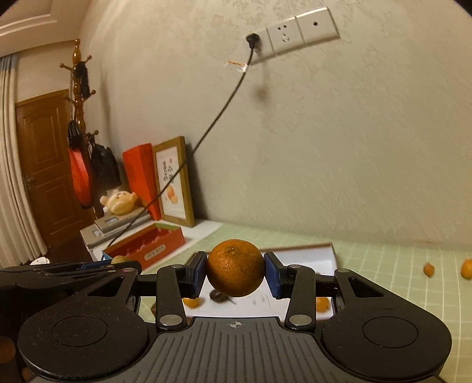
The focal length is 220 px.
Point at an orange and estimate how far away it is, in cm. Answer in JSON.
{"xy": [235, 264], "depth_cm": 12.0}
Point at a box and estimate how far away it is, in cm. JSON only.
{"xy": [162, 244], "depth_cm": 62.9}
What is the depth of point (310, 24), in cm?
36.3
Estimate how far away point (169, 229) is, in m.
0.735
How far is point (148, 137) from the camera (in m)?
0.993
